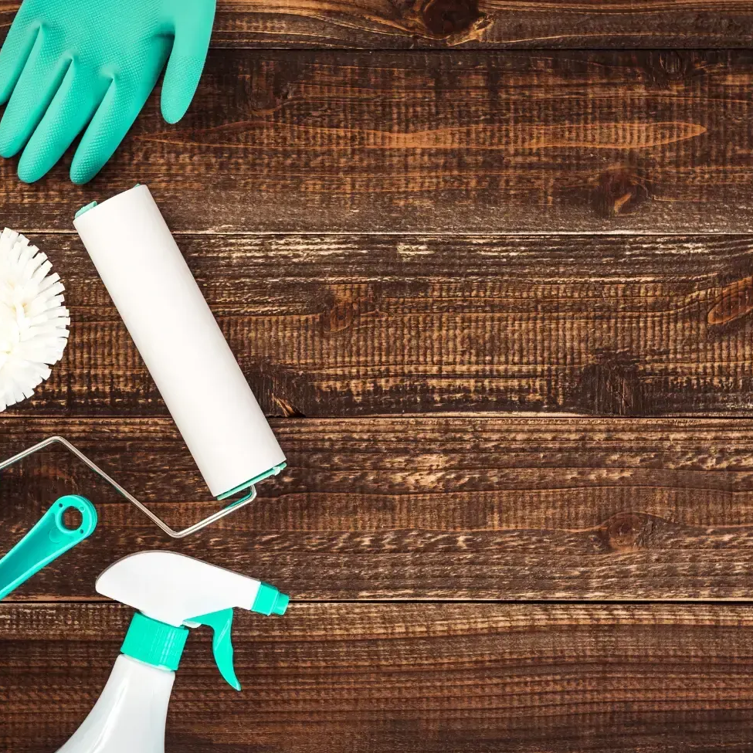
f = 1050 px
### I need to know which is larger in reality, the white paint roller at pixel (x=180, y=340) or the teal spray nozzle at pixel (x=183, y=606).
The white paint roller, at its longest.

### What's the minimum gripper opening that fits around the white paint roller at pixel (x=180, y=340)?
Looks like 41 mm.

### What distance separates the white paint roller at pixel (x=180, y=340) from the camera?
Depth: 527 mm.

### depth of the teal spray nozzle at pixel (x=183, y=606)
The camera is 511 mm from the teal spray nozzle at pixel (x=183, y=606).

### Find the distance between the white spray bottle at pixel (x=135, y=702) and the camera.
Depth: 521 mm.

